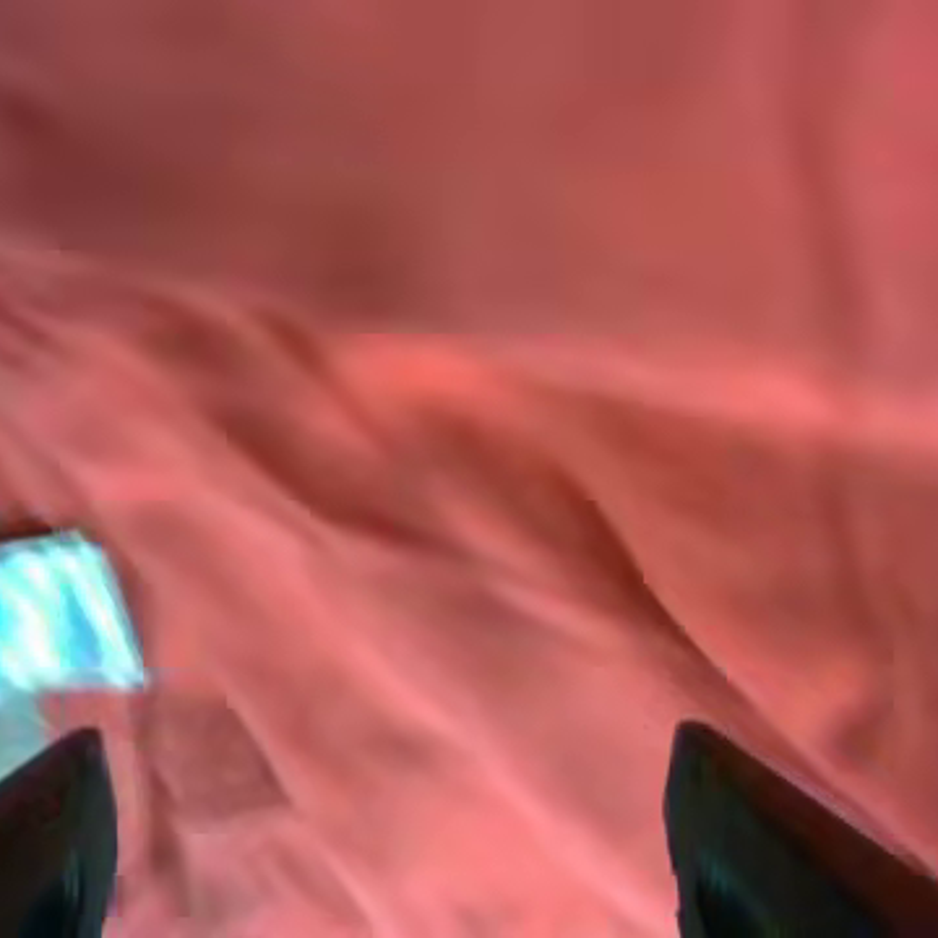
Based on the wrist camera, what up or down move of the end effector aligns it with the red fabric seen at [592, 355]?
Options: down: 1 inch | up: 1 inch
up: 1 inch
Would the gripper have to move left or right to meet the red fabric?
Options: right | left
right
how far away is the red fabric from the camera in this shot
Options: 11 inches | 6 inches
6 inches
